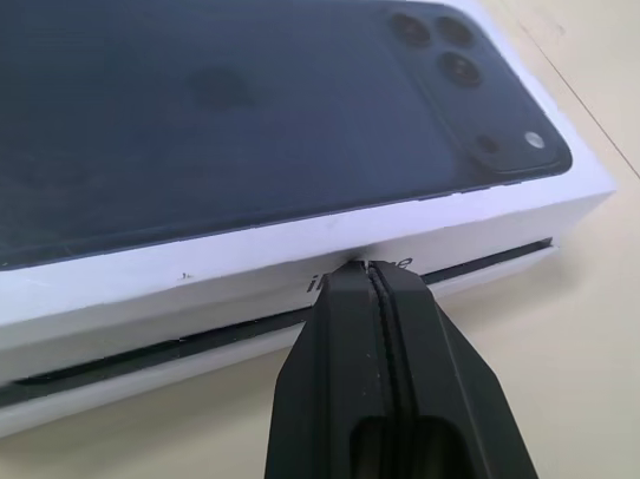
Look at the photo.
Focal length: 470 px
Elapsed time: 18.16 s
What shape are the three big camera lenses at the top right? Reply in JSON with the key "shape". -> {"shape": "round"}
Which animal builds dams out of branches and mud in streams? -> Beavers build dams out of branches and mud.
Looking at this photo, is the point at (523, 168) farther from the camera than the point at (213, 227)? -> yes
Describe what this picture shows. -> A black gripper is up against the side of a white phone box with a dark phone pictured on its top, on a pale surface.
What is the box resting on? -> The box is resting on a pale, cream-coloured surface.
What distance separates the white box @ (248, 336) from the camera in inches? Digits only. -> 4
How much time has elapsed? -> 18.16 s
